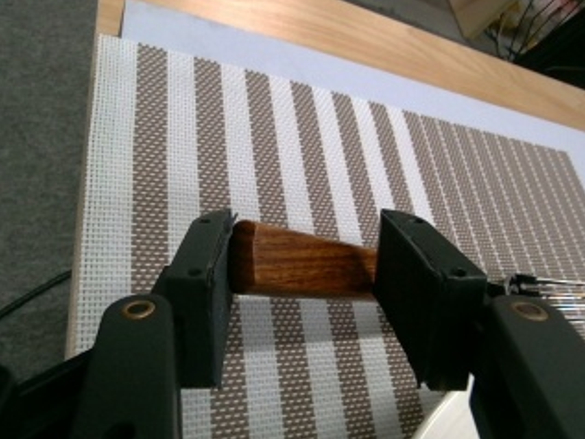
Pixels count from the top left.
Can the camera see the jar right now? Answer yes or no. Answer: No
How far into the scene is pixel (227, 356), counting from the camera? (Unit: m) Answer: ~0.125 m
What's the range from the camera to the striped placemat seen at (296, 155)? (Unit: m) Answer: ~0.171 m
